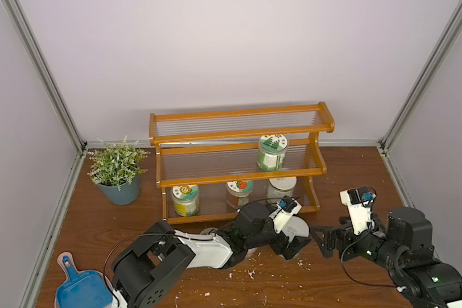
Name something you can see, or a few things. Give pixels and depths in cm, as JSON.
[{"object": "green tree lid jar", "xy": [271, 153], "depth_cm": 90.4}, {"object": "potted green plant", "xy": [116, 169], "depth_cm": 96.5}]
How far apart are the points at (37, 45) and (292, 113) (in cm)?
77.7
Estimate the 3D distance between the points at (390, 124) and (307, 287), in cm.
70.3
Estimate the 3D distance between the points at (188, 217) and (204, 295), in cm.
23.5
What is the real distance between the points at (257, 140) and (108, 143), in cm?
45.5
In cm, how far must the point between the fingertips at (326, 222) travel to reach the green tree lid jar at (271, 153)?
25.2
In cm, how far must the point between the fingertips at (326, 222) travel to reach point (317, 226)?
6.3
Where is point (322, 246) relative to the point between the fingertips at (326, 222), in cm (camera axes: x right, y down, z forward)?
-3.2, 3.9, -6.7
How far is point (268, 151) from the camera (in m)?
0.902
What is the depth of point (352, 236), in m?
0.643
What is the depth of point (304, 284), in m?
0.892
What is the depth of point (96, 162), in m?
0.953
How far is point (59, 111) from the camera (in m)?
1.123
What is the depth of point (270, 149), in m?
0.897
